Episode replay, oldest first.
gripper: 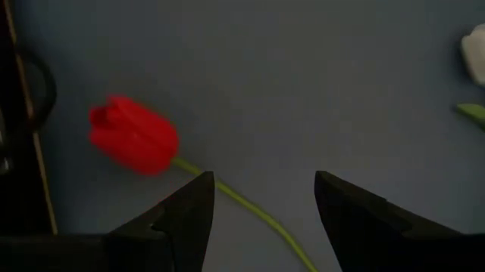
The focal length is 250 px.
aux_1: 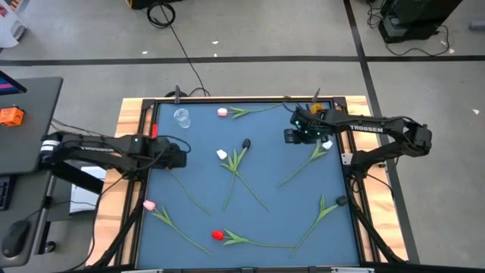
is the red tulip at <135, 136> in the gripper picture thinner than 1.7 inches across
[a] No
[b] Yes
[b]
